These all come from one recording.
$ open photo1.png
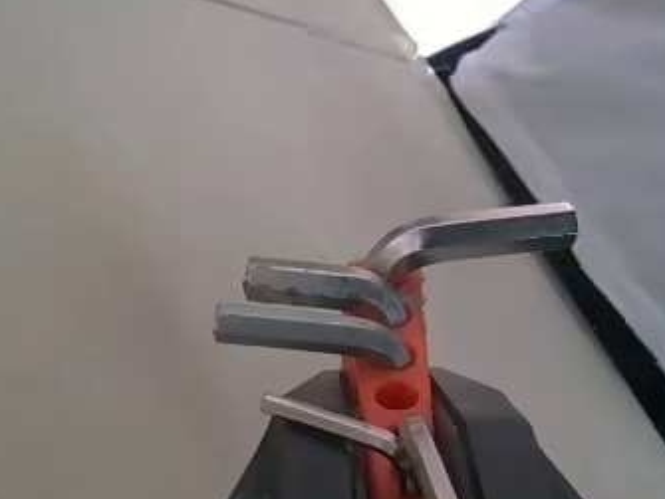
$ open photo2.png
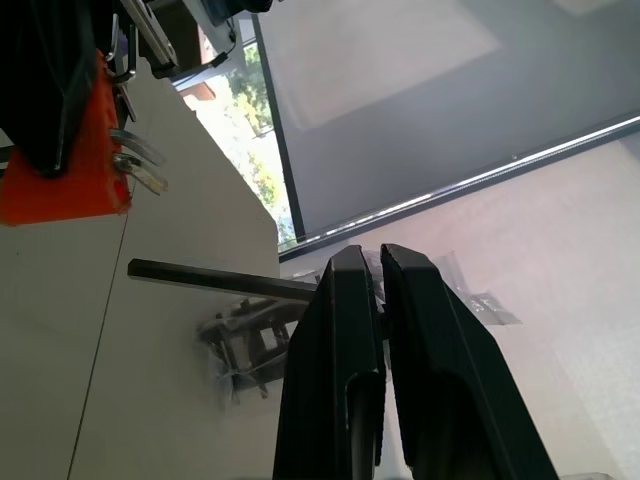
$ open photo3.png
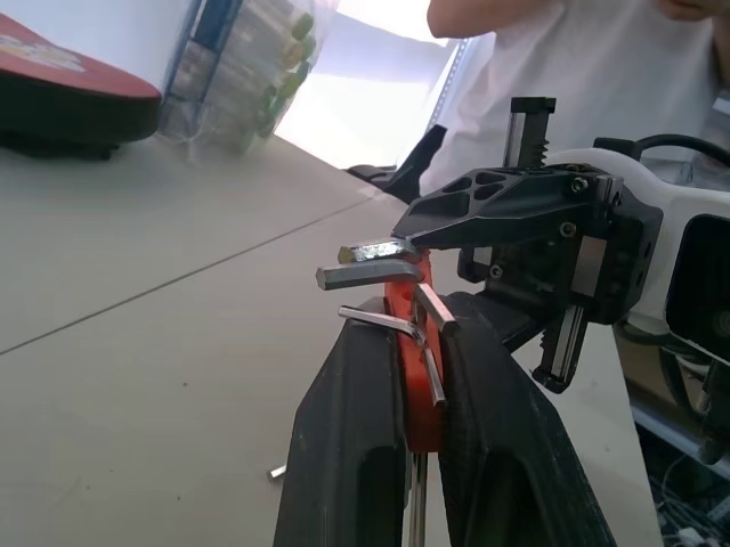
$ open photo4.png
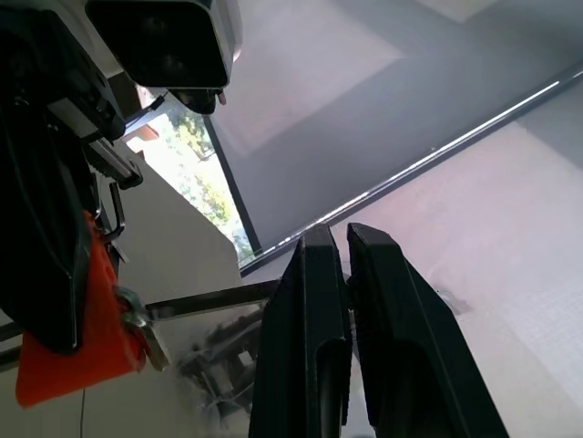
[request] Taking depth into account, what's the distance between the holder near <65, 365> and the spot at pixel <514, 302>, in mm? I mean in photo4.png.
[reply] ~695 millimetres
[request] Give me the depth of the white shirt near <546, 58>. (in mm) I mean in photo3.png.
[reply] It's roughly 719 millimetres from the lens.
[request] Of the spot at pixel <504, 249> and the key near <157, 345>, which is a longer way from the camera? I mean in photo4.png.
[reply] The spot at pixel <504, 249>, by depth.
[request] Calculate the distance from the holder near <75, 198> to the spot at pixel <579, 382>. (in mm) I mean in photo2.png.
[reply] Roughly 698 millimetres.
